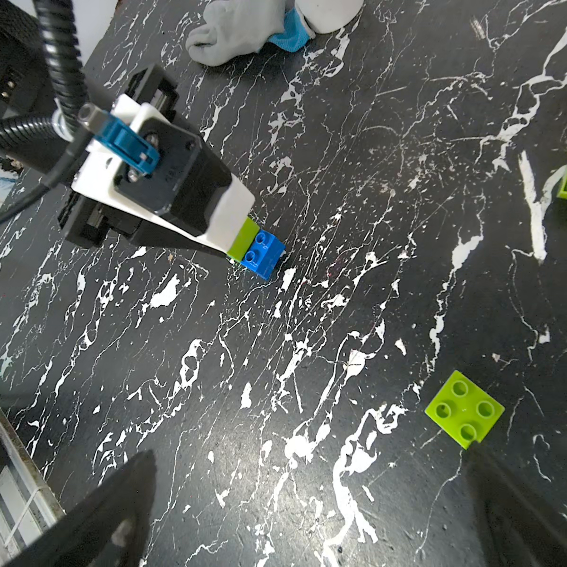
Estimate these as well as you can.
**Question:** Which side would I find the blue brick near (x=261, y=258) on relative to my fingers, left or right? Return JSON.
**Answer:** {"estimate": "left"}

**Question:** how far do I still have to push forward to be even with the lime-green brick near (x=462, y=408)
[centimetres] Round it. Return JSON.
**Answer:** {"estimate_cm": 8}

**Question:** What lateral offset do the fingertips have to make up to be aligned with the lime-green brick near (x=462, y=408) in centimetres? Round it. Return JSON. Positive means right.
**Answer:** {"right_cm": 9}

